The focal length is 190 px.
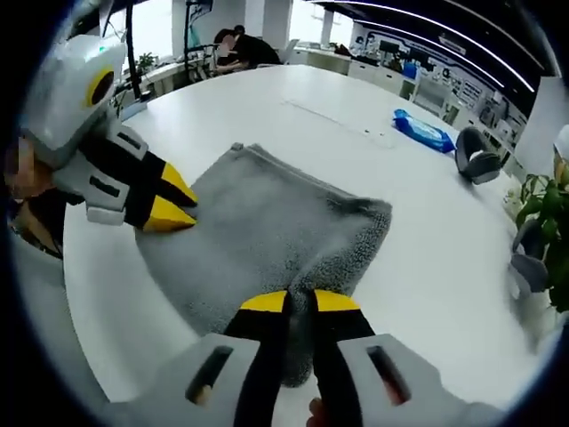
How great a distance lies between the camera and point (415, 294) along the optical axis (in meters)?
0.145

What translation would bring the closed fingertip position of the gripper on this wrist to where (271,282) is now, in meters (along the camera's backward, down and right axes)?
(0.001, -0.002, -0.027)

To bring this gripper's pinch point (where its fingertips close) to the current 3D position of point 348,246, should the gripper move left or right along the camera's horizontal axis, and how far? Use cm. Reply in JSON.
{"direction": "right", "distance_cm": 2.7}

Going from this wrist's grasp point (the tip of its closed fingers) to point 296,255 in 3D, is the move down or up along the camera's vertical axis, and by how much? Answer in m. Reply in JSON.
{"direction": "up", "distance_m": 0.020}

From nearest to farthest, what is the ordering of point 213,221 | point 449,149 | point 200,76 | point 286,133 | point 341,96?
point 213,221 < point 286,133 < point 449,149 < point 341,96 < point 200,76

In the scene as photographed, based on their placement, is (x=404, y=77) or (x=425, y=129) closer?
(x=425, y=129)

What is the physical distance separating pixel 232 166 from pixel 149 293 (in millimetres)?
167

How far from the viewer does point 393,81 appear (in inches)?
69.87

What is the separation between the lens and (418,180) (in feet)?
0.849

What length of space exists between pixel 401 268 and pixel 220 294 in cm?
17.0

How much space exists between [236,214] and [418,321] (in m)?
0.205

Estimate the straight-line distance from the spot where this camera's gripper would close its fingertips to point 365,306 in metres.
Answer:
0.061

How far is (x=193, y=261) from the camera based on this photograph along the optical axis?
136mm

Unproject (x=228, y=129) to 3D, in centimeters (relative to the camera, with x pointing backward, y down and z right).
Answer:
(-30.1, -14.1, -11.7)

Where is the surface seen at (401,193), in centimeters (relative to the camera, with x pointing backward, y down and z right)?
(-23.2, -2.1, 15.0)

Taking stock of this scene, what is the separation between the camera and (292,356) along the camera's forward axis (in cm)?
9.5

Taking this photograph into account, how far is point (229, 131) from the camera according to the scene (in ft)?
0.973

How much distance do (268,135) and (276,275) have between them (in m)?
0.235

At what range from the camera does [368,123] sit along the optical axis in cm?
37.0

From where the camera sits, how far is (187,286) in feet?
0.408

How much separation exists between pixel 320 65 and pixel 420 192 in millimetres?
3391

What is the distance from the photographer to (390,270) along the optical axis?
16.1cm

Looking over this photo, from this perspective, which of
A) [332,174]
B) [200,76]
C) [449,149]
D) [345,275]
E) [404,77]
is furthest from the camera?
[404,77]

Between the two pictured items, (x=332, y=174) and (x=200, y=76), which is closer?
(x=332, y=174)

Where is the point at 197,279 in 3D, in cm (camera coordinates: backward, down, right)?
(-12.7, 5.6, -7.6)

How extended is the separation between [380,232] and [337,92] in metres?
0.543
